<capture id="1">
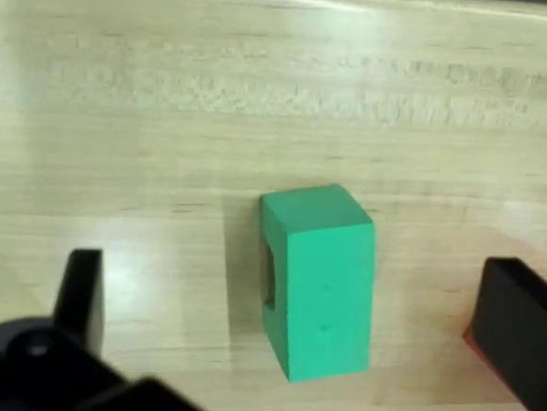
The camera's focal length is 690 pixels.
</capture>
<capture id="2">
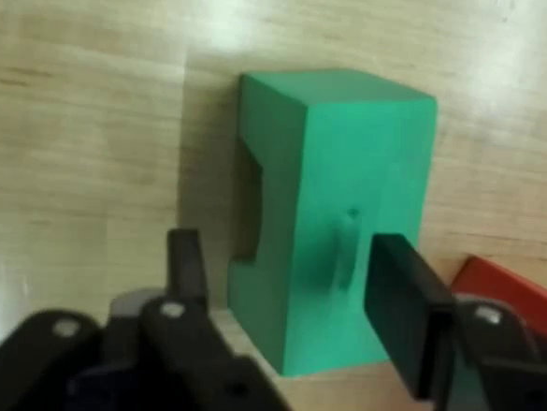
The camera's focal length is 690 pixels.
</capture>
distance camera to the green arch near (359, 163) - 7 inches
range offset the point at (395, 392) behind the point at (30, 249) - 3 inches
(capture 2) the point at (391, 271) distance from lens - 7 inches
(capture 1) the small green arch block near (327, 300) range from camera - 11 inches
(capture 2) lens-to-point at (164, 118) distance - 7 inches
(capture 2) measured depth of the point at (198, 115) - 7 inches
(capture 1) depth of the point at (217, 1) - 10 inches
